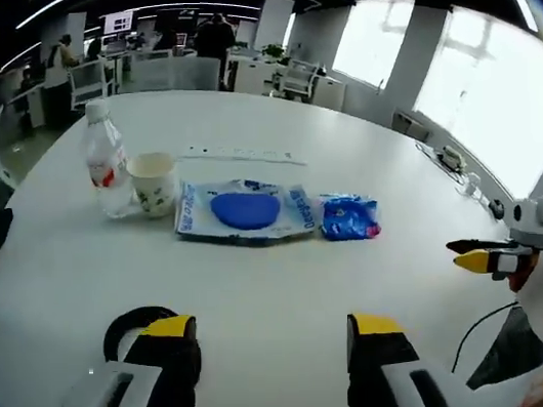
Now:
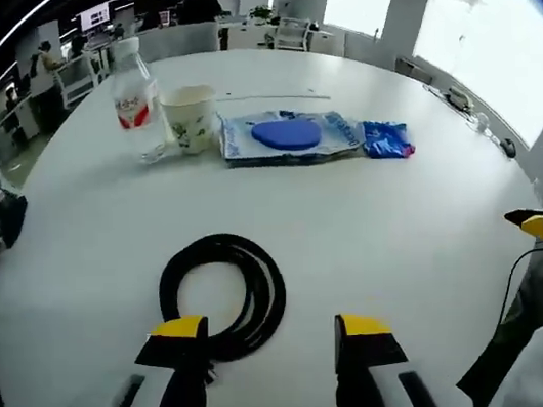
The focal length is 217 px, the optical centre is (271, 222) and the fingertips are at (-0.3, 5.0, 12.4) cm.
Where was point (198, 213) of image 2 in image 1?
[145, 282]
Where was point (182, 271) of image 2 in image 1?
[124, 329]
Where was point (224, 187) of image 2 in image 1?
[173, 260]
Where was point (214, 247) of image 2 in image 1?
[154, 316]
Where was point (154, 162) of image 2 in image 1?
[119, 218]
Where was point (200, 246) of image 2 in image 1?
[141, 313]
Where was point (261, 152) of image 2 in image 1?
[213, 229]
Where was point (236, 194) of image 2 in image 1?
[180, 269]
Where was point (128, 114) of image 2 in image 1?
[96, 174]
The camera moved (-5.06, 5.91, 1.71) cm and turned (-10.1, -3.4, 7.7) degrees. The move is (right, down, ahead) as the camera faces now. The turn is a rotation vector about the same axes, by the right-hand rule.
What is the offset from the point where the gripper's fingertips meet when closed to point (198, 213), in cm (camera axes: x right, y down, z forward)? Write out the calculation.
In image 1: (145, 282)
Lens distortion: too large to triangulate
Depth ≈ 22.1 cm
Right of the camera ≈ -7.8 cm
Down from the camera ≈ -0.9 cm
From the fingertips = (right, down, depth) - fingertips = (-7.8, -0.9, 22.1) - (-0.3, 5.0, 12.4) = (-7.5, -5.9, 9.7) cm
Would closing now pinch that exact spot? no
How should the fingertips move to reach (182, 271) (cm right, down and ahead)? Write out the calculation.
In image 1: (124, 329)
Lens distortion: too large to triangulate
Depth ≈ 17.7 cm
Right of the camera ≈ -7.8 cm
Down from the camera ≈ 4.3 cm
From the fingertips = (right, down, depth) - fingertips = (-7.8, 4.3, 17.7) - (-0.3, 5.0, 12.4) = (-7.5, -0.7, 5.3) cm
Would closing now pinch that exact spot? no
